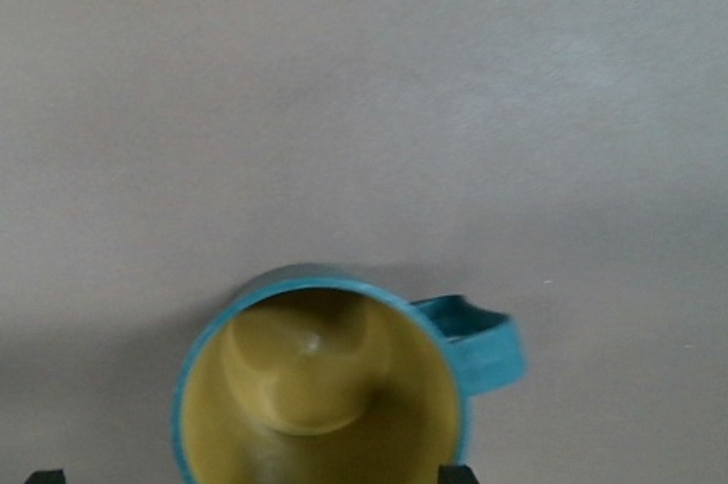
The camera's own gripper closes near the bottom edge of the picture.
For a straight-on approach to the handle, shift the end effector 67 millimeters right and 29 millimeters up.
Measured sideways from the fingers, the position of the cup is 24 millimeters right.
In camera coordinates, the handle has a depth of 186 millimeters.
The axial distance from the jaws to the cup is 91 millimeters.
